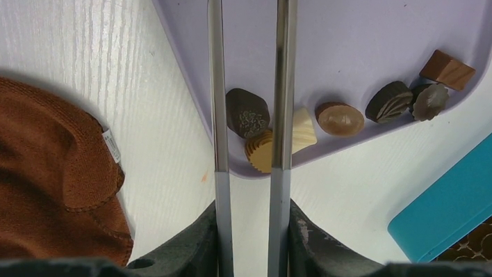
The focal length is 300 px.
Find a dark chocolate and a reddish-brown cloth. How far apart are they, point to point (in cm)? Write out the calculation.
Dark chocolate: pixel (247, 112), depth ≈ 19.5 cm
Reddish-brown cloth: pixel (41, 175), depth ≈ 20.0 cm
Gap in the image plane ≈ 14.5 cm
Depth gap = 20.0 - 19.5 = 0.5 cm
Total distance = √(gap in the image plane² + depth gap²) = √(14.5² + 0.5²) = 14.5 cm
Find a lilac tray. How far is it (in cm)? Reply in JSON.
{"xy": [370, 35], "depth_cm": 20.3}
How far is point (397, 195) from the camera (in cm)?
32.4
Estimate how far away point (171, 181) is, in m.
0.235
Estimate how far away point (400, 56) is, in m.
0.218
